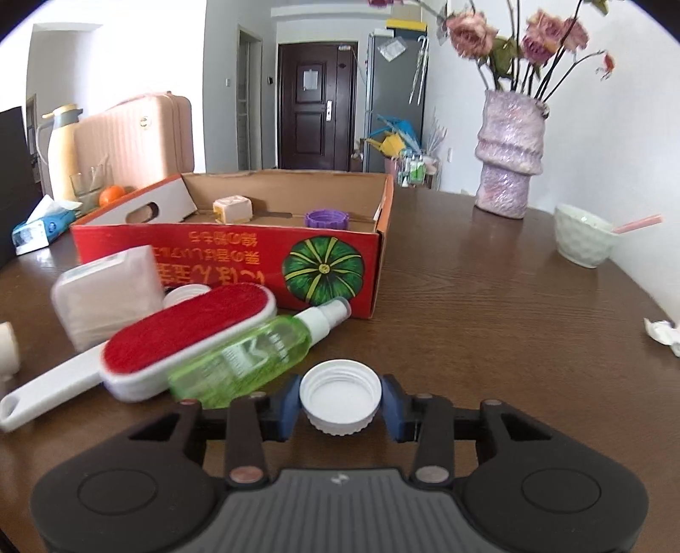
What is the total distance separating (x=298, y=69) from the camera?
362.1 cm

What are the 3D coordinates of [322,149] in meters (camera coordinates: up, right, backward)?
(2.357, -0.285, -4.328)

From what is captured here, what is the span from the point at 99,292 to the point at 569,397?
328 millimetres

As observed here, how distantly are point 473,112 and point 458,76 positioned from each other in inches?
16.66

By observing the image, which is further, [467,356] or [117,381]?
[467,356]

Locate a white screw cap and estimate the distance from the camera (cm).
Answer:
[340,394], 13.0 cm

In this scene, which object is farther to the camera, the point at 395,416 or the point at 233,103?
the point at 233,103

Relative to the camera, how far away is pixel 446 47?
1527 mm

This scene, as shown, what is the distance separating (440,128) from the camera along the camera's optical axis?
184.3cm

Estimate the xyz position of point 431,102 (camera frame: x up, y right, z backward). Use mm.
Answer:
(1699, 747, -2153)

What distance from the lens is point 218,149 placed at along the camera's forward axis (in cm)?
268.5

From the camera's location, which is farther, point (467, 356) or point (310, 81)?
point (310, 81)

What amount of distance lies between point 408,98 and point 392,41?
60.3cm

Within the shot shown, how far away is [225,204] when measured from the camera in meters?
0.381

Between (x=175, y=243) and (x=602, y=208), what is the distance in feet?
2.226

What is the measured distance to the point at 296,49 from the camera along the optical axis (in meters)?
3.427

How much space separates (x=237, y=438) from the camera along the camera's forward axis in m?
0.069

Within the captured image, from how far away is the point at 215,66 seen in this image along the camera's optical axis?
84.33 inches
